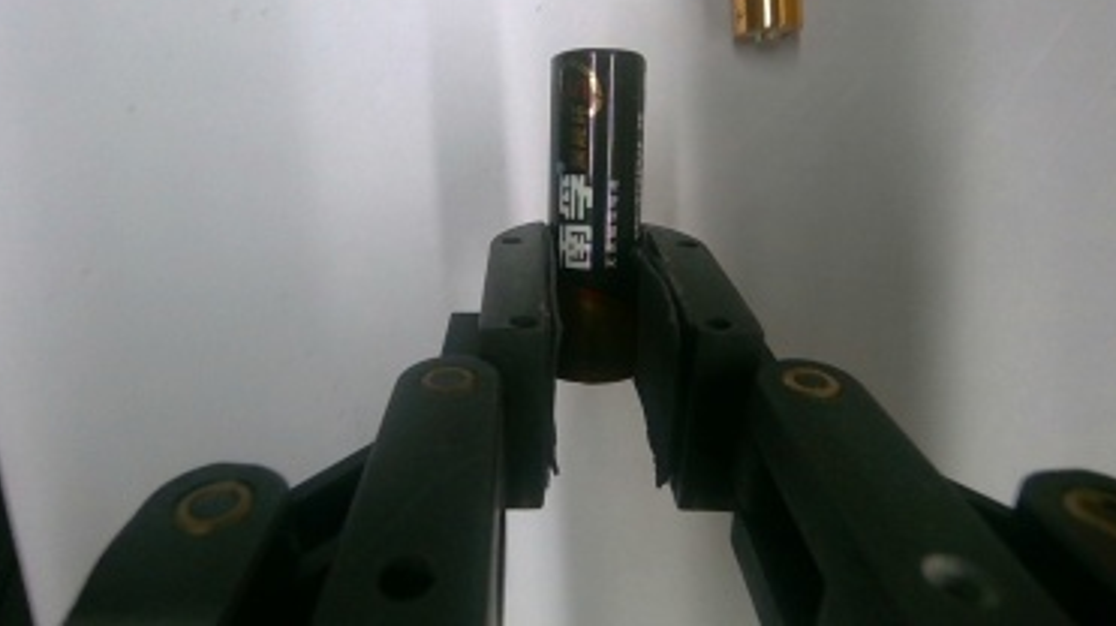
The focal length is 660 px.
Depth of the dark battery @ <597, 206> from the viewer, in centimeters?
It's about 8.9 cm away.
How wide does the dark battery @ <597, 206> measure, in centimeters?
That'd be about 1.3 cm.
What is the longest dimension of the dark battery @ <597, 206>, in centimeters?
Around 4.7 cm long.
